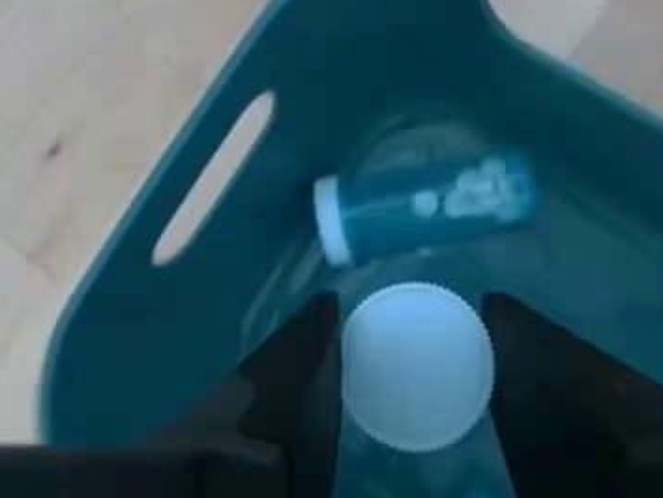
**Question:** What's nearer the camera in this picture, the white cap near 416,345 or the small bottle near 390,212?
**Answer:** white cap

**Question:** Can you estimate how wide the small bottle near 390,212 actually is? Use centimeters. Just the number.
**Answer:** 2.4

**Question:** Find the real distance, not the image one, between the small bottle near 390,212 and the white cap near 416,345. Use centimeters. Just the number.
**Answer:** 7.7

